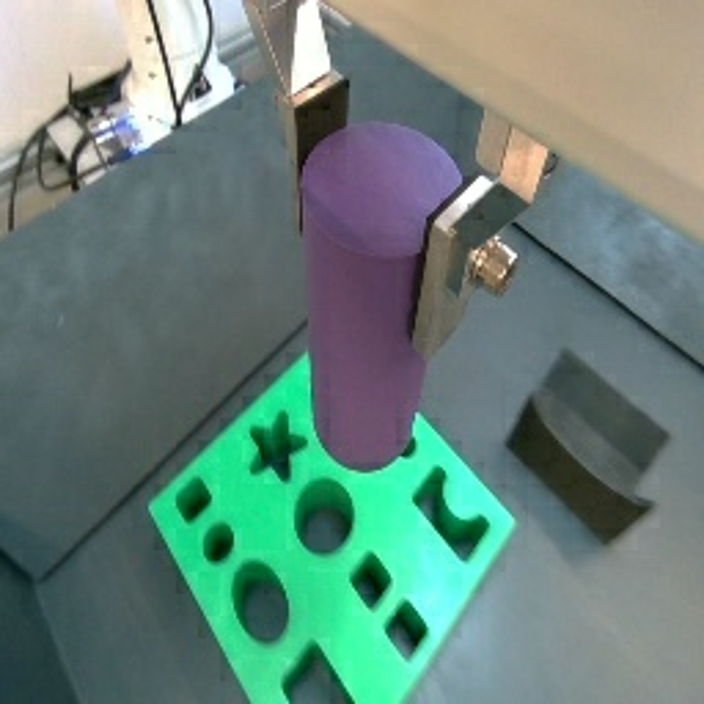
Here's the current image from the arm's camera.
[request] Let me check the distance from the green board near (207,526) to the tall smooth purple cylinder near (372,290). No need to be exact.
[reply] about 31 centimetres
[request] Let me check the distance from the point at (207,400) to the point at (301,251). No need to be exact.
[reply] about 17 centimetres
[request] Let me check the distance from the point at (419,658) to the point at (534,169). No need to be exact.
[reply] about 31 centimetres
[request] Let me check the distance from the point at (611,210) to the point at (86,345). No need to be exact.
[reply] about 69 centimetres
